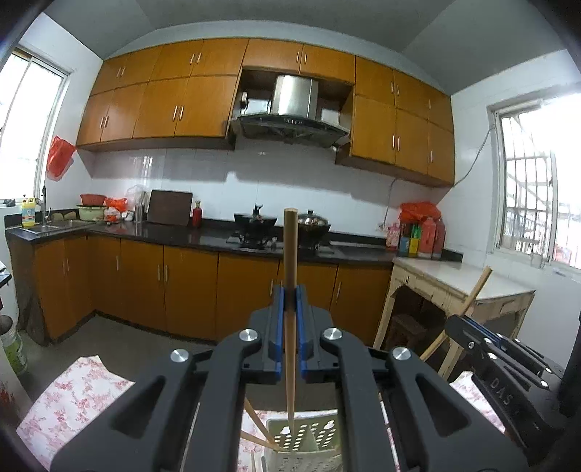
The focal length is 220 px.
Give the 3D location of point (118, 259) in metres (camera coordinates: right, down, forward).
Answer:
(-1.233, 0.160, 1.251)

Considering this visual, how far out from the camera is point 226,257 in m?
1.333

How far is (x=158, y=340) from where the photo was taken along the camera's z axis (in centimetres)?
130.1

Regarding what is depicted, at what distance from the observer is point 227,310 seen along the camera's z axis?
1385 millimetres

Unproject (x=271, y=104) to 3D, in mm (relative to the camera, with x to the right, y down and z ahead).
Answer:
(-138, -1025, 1497)

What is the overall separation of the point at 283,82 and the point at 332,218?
1.232 meters

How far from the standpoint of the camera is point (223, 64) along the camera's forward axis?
131.1 cm

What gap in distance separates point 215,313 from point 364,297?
102.7cm

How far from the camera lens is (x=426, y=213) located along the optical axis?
176.3cm

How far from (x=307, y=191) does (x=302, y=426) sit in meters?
1.791

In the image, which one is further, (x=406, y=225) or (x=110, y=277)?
(x=406, y=225)

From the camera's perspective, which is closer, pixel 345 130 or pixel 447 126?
pixel 345 130

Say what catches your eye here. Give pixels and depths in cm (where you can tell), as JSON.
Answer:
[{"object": "pale green perforated utensil holder", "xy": [308, 442]}, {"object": "wooden chopstick", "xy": [290, 261], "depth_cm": 11.2}]

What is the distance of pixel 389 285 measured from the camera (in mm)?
1415

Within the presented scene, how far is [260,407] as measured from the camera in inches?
36.67

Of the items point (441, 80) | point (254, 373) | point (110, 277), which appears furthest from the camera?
point (441, 80)

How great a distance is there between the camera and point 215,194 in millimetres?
1822

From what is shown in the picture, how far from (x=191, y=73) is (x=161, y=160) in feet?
2.754
